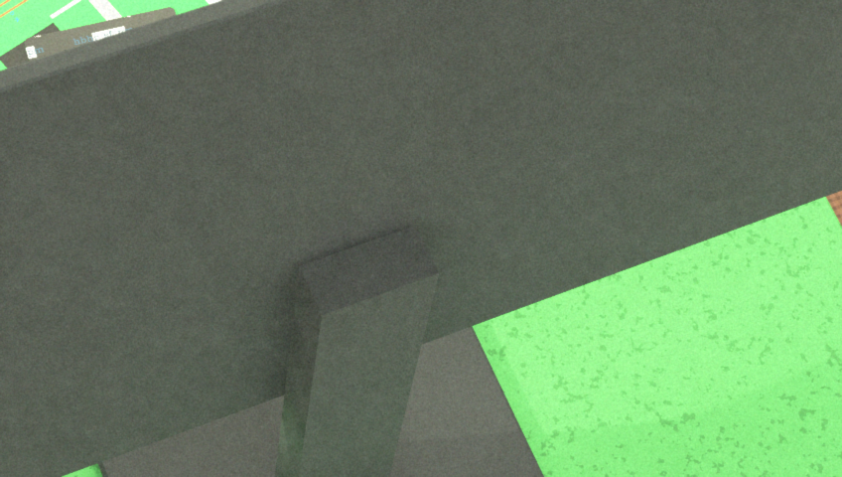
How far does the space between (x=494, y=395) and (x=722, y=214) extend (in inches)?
7.15

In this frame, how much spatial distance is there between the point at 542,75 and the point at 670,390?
40.1cm

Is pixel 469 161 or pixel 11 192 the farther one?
pixel 469 161

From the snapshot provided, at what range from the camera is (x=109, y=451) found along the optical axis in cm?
109.8

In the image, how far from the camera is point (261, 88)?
2.761ft

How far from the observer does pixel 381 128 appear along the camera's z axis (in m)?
0.913

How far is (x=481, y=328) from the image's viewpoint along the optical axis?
1.298 metres

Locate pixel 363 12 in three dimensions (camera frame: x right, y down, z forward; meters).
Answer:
(-0.020, -0.080, 0.823)

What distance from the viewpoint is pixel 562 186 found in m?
1.044

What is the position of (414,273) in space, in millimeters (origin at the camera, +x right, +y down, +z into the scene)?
(-3, 15, 998)

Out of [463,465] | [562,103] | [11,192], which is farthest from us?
[463,465]

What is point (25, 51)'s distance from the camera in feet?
4.206

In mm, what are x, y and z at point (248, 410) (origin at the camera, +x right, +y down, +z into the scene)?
(-93, 93, 1252)

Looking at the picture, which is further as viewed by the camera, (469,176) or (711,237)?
(711,237)

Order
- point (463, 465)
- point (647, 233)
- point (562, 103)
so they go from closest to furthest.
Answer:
point (562, 103)
point (647, 233)
point (463, 465)

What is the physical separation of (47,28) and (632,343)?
37.2 centimetres

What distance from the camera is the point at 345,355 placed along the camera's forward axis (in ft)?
3.408

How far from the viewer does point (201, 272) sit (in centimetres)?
96.1

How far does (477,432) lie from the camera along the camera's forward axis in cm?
125.9

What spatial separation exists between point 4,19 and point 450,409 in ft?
1.082

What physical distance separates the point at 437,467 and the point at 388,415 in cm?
11.9

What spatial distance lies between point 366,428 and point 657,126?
0.737 feet

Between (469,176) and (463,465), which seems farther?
(463,465)
